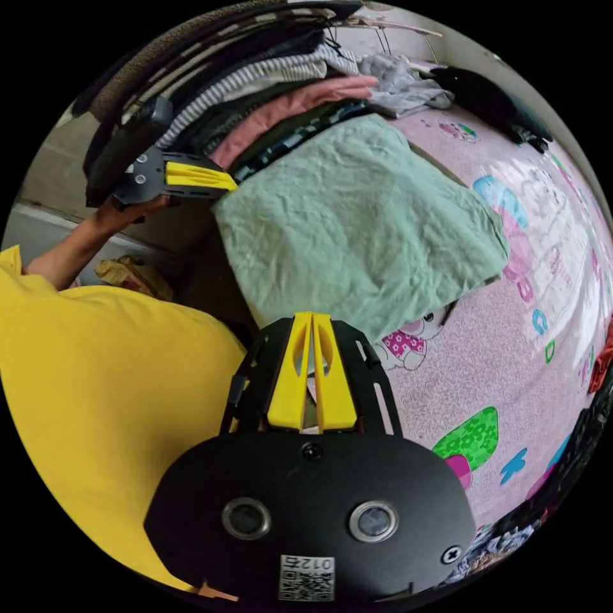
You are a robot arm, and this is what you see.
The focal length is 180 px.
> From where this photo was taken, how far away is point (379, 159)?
It's about 0.213 m away.
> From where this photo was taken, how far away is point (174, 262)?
It's about 1.795 m away.
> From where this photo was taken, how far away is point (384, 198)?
It's about 0.206 m away.
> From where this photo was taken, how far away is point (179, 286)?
It's about 1.828 m away.
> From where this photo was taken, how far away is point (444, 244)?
It's about 0.190 m away.
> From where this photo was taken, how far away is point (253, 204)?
It's about 0.268 m away.
